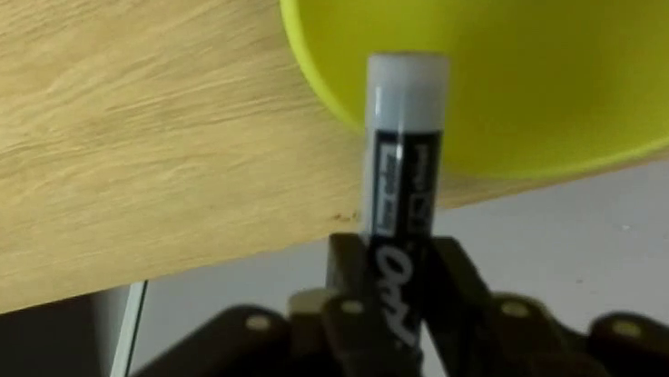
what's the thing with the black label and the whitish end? it's a marker, with a black label and white lettering.
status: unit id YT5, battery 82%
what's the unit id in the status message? it's YT5
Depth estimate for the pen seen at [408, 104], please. 15.4 centimetres
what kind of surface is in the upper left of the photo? it's a light wooden surface with visible grain.
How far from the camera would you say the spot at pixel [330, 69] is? 23.1 centimetres
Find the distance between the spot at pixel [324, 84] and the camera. 22.9 centimetres
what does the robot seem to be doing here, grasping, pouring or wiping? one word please grasping
